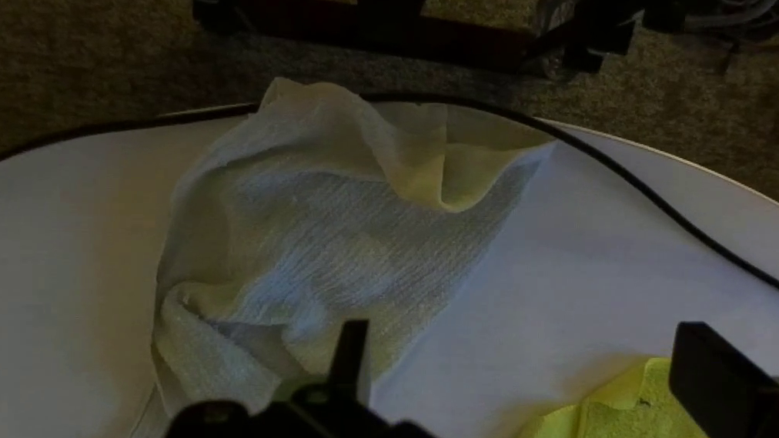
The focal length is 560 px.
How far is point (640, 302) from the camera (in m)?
0.41
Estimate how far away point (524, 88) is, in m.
1.07
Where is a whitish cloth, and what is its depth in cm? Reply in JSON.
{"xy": [343, 202], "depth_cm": 37.7}
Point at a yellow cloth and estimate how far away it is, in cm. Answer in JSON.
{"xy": [627, 426], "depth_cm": 41.8}
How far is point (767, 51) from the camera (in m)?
1.08
